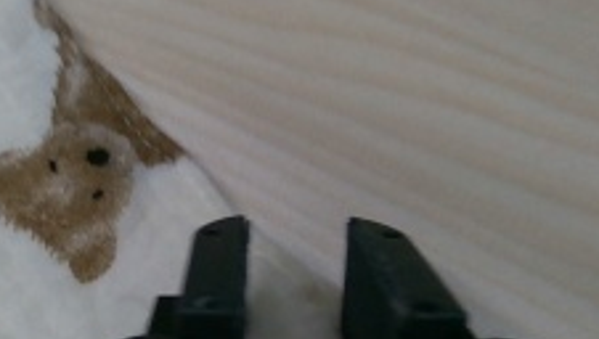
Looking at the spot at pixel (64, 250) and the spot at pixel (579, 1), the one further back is the spot at pixel (579, 1).
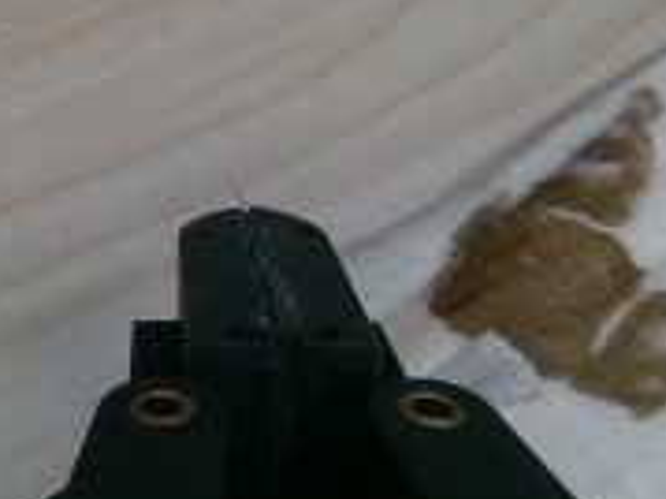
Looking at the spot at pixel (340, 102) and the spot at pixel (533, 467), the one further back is the spot at pixel (340, 102).
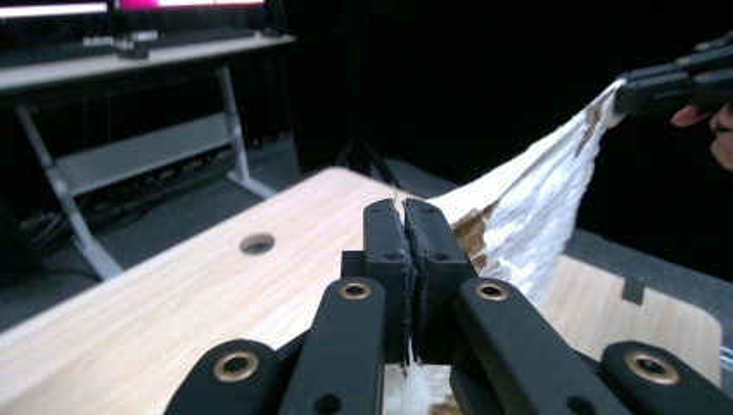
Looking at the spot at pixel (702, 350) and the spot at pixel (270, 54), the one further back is the spot at pixel (270, 54).
